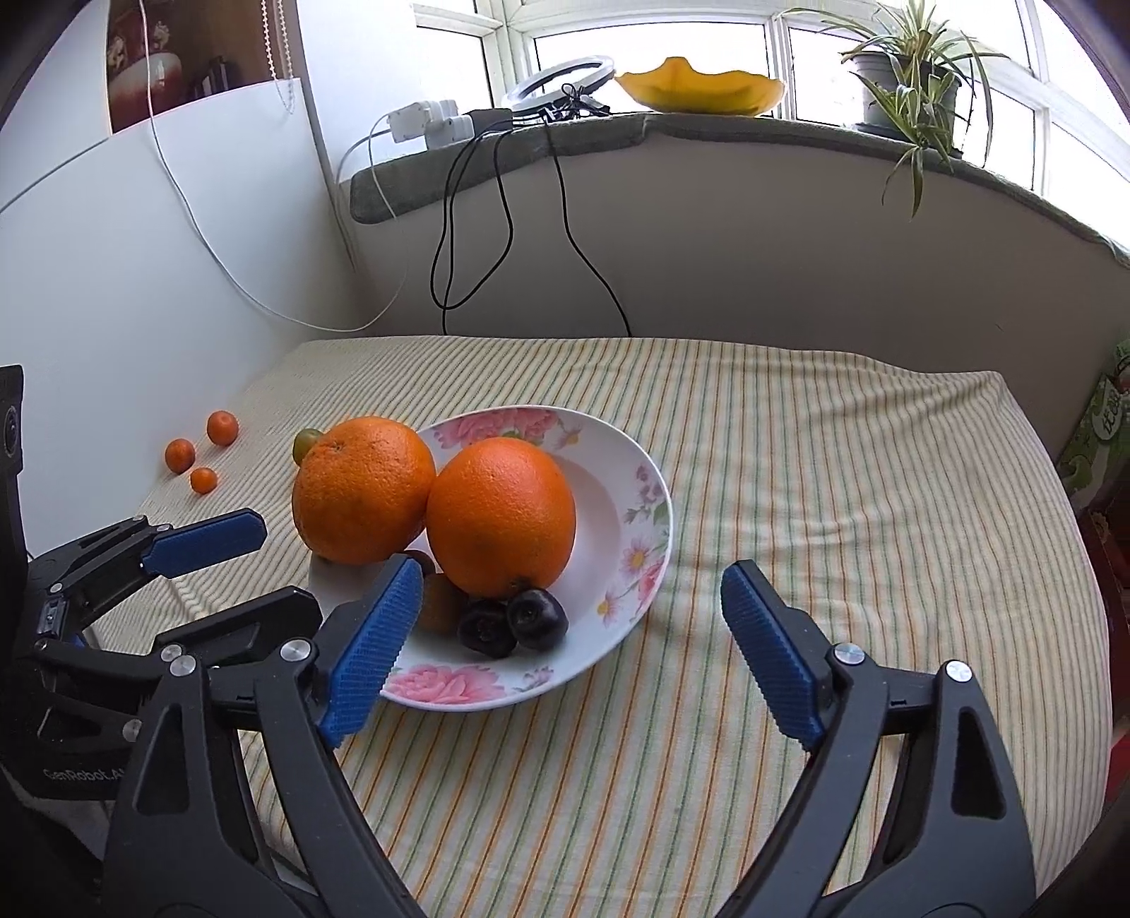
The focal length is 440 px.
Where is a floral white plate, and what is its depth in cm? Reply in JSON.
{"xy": [606, 587], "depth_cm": 17.4}
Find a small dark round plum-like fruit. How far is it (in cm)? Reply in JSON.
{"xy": [535, 616], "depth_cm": 14.8}
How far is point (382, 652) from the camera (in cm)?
8.3
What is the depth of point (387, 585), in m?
0.10
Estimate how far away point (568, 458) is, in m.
0.24
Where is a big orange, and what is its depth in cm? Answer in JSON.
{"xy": [500, 521], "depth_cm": 15.6}
